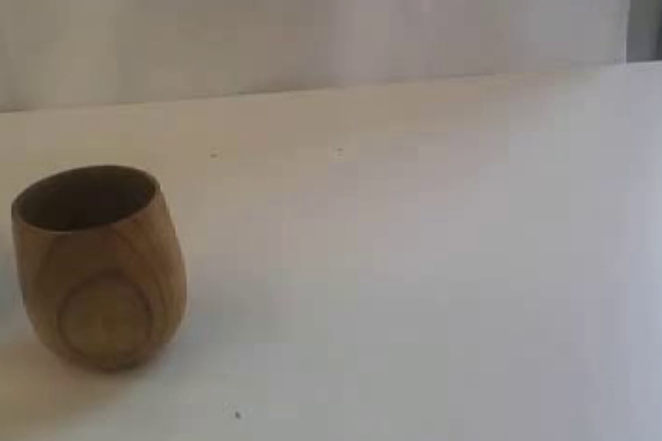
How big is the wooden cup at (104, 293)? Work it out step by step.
Physical span ~ 10.3 cm
Edge pixels: (86, 166), (116, 372)
Span in pixels = sqrt((116 - 86)**2 + (372 - 166)**2) = 208 px
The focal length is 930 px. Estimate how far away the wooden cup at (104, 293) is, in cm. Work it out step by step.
Depth = focal length * physical span / span in pixels = 930 * 10.3 / 208 = 46.1 cm
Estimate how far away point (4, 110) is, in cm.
81.3
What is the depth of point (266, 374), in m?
0.453
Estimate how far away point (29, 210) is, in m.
0.447
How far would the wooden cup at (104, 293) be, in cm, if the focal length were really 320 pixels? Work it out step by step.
Depth = focal length * physical span / span in pixels = 320 * 10.3 / 208 = 15.8 cm
